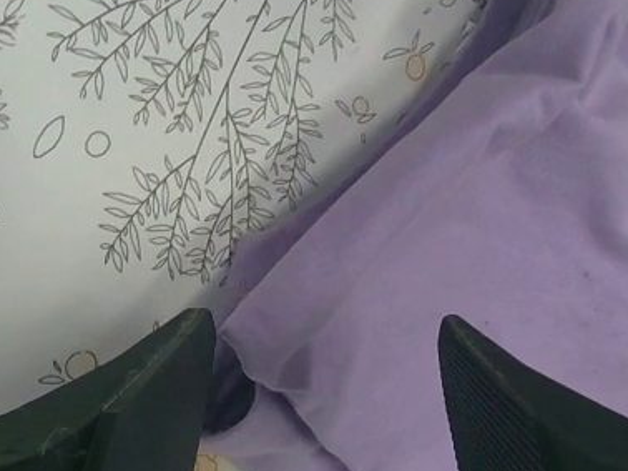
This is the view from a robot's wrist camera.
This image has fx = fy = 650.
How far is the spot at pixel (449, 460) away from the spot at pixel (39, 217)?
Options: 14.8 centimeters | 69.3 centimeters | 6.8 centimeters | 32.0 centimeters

14.8 centimeters

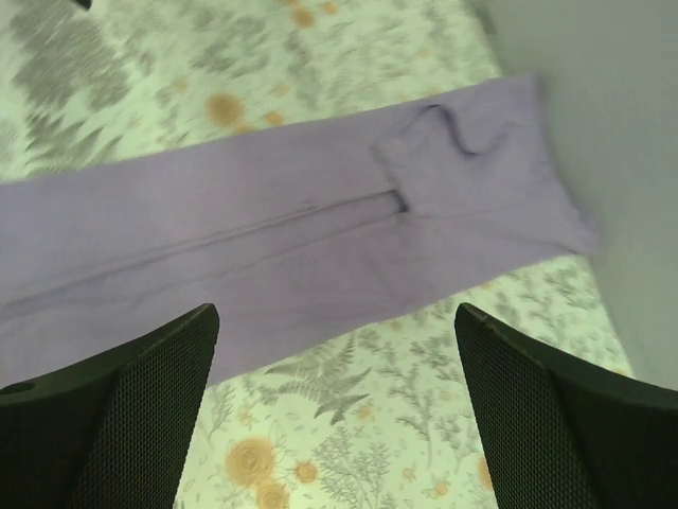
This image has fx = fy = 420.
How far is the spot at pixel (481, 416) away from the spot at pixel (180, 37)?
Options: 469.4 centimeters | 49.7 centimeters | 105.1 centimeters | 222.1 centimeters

49.7 centimeters

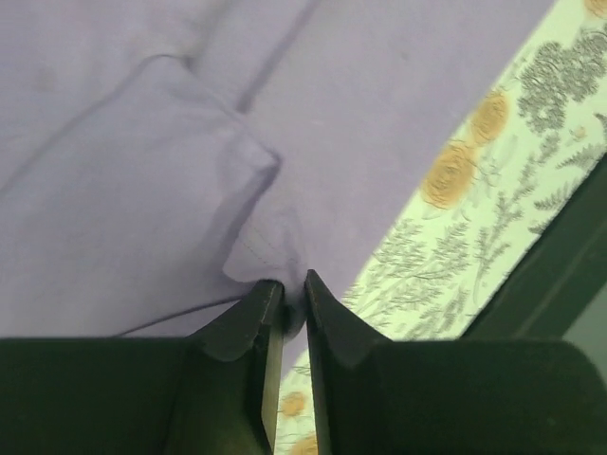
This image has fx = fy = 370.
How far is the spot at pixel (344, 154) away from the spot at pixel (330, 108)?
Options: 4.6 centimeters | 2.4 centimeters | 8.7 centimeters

2.4 centimeters

